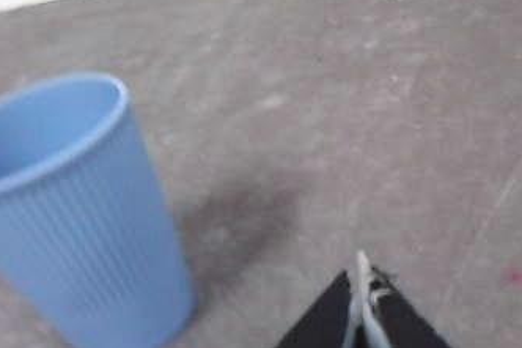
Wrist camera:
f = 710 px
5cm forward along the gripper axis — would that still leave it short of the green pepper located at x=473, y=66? Not in the image
How far forward of the tool tip is the cup located at x=60, y=218, along the tool axis? Around 11.7cm
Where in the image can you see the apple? No apple visible
